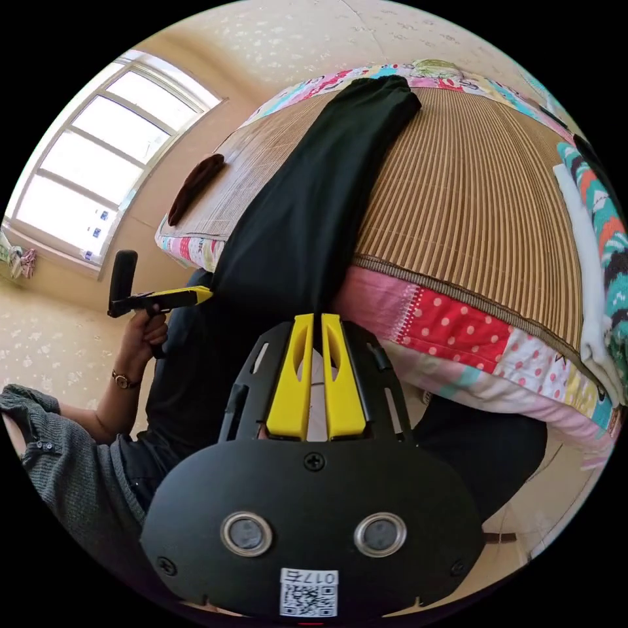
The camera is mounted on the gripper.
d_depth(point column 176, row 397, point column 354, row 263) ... 5 in.
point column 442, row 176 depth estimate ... 5 in.
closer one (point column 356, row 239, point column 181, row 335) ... Point column 356, row 239.
